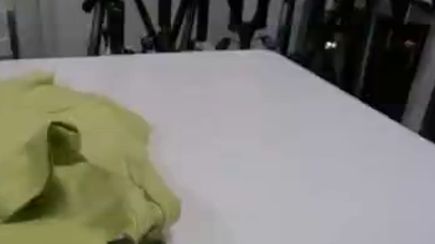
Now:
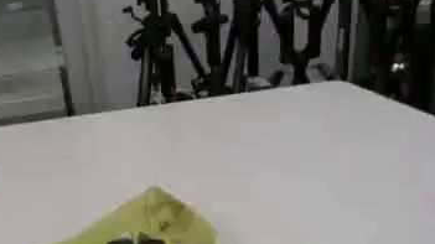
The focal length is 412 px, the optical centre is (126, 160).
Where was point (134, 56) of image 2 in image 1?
[85, 8]
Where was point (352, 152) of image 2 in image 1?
[263, 112]
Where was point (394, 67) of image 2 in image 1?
[327, 45]
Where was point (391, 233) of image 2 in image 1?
[275, 178]
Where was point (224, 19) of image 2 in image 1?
out of view
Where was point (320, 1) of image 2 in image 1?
out of view
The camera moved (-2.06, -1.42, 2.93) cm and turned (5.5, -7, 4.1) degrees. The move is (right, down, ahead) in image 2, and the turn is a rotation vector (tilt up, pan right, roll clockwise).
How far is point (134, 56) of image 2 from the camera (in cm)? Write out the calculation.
In image 1: (85, 8)
Lens distortion: small
Without the rotation = (85, 8) rotated by (-5.5, 7, -4.1) degrees = (127, 54)
Shift in x = 127 - 134 = -7 px, too small to triangulate
Depth ≈ 107.5 cm
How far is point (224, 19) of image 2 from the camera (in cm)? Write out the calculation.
In image 1: out of view, so can't triangulate
Depth ≈ 107.3 cm
